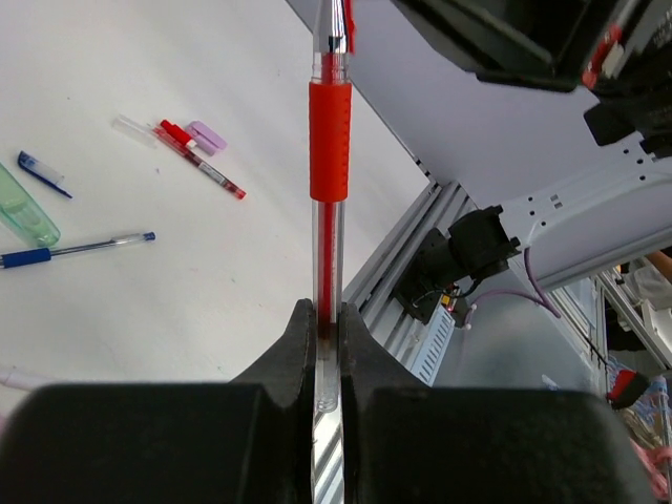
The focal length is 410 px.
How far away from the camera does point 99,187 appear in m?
0.364

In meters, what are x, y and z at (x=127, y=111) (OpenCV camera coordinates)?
(-0.216, -0.148, 0.417)

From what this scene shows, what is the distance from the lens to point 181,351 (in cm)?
34.8

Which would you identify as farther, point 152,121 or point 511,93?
point 511,93

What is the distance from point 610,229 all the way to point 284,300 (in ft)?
2.200

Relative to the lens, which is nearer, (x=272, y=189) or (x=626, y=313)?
(x=272, y=189)

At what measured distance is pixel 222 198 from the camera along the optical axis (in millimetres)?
449

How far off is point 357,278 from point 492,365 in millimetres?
290

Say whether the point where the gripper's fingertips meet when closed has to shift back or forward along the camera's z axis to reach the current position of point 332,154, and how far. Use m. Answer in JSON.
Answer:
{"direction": "back", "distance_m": 0.048}

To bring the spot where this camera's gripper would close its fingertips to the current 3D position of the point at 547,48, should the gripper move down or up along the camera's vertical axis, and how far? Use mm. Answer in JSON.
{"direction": "up", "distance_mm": 91}

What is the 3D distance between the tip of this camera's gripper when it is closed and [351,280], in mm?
381

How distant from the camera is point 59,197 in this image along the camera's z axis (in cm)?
33.8

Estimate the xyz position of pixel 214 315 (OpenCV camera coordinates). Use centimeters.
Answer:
(-11.5, 5.6, 38.2)

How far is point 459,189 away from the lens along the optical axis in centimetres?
86.2

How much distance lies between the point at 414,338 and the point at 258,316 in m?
0.237

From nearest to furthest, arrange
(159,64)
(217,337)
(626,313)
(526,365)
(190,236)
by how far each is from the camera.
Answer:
(217,337) → (190,236) → (159,64) → (526,365) → (626,313)

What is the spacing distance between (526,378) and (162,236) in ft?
2.069

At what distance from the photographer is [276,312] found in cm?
43.0

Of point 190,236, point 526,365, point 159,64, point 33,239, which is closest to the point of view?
point 33,239

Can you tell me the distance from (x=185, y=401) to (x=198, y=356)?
35.0 centimetres

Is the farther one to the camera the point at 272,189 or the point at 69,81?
the point at 272,189

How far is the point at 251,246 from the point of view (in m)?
0.446

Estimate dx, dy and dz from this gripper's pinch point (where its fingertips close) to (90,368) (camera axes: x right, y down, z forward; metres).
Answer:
(-0.181, 0.064, 0.151)

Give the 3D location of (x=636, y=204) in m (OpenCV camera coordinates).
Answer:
(0.539, -0.093, 0.729)

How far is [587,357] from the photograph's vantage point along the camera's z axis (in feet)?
3.014

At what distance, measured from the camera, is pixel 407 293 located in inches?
22.56

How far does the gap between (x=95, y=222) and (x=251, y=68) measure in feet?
1.134
